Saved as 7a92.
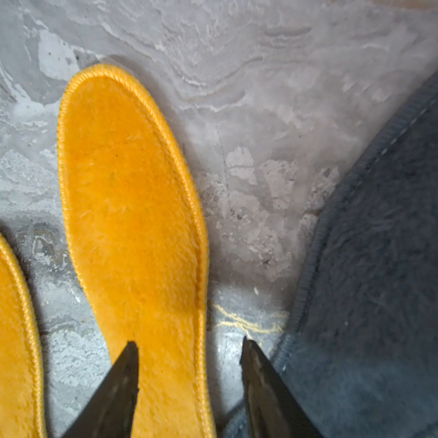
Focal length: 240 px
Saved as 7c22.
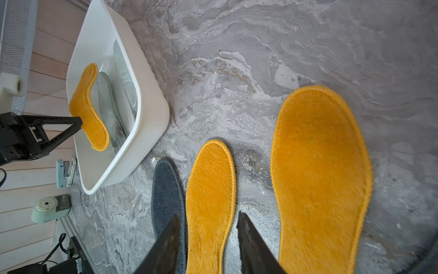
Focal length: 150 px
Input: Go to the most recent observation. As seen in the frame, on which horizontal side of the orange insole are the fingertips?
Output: left
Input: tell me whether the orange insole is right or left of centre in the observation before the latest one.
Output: left
